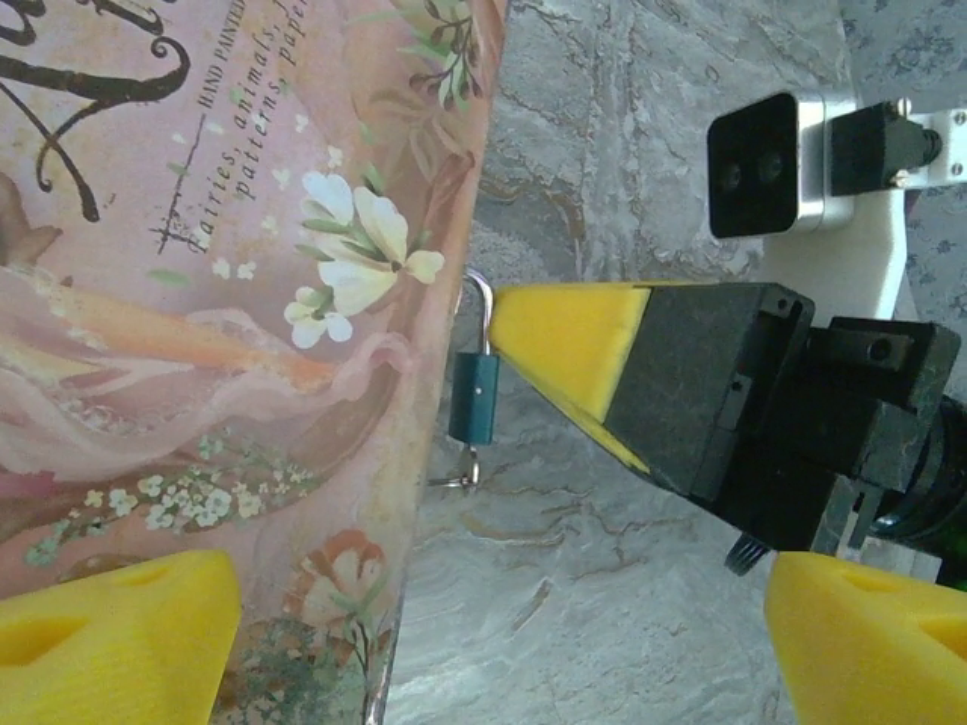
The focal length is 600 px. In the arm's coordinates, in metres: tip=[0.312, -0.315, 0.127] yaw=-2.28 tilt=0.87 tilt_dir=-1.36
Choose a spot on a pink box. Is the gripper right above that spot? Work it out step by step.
Pink box: pixel (227, 302)
Where the gripper would land: (411, 566)
Offset right in the picture ≈ -0.039 m
Offset up in the picture ≈ 0.047 m
Picture right, in the arm's axes = (cos(yaw), sin(yaw)) = (cos(-2.28), sin(-2.28)) = (-0.651, -0.759)
Picture up, in the arm's axes = (-sin(yaw), cos(yaw)) = (0.759, -0.651)
Move = offset right · picture right + offset up · picture up = -0.039 · (-0.651, -0.759) + 0.047 · (0.759, -0.651) = (0.061, -0.001) m
Target = tip + move = (0.312, -0.315) + (0.061, -0.001) = (0.373, -0.316) m
Distance to move = √(0.061² + (-0.001)²) = 0.061 m
Lined up (within 0.02 m)? 0.061 ≥ 0.02, so no
